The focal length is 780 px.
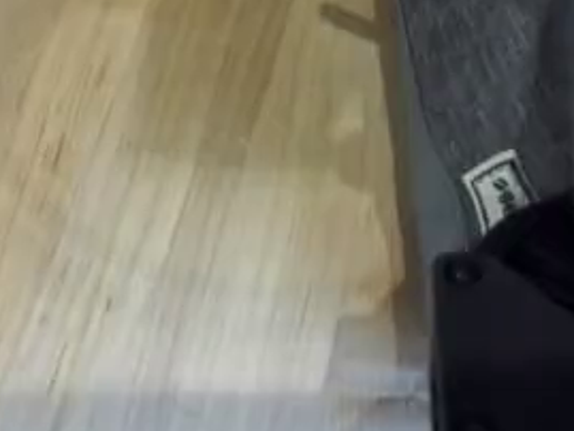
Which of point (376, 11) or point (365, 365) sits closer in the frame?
point (365, 365)

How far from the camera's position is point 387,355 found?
244 mm

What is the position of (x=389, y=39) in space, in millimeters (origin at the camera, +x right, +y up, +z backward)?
(37, 64, -279)

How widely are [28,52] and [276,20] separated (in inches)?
3.20

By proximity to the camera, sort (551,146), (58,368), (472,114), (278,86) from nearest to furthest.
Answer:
(551,146) → (472,114) → (58,368) → (278,86)

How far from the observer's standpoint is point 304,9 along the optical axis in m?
0.280

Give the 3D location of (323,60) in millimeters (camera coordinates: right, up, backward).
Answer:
(13, 55, -274)

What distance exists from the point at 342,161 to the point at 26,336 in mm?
109

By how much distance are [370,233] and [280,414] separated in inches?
2.49

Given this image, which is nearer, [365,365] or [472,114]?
[472,114]

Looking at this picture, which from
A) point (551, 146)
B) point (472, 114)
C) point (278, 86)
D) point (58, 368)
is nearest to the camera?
point (551, 146)

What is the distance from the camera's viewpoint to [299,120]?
26.7 cm

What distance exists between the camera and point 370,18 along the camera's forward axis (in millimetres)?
281

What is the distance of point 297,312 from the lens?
0.247 m

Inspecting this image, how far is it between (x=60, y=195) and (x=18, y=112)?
0.031m

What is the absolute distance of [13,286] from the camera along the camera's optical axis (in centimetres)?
24.5

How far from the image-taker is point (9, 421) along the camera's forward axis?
0.769 feet

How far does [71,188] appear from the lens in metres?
0.255

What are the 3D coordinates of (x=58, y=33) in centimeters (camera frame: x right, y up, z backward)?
(-7.4, 6.1, -27.1)

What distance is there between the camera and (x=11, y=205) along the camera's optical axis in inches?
9.95

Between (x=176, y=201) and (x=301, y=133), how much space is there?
0.154 ft

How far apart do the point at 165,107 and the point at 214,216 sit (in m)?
0.041

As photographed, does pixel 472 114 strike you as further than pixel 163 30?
No
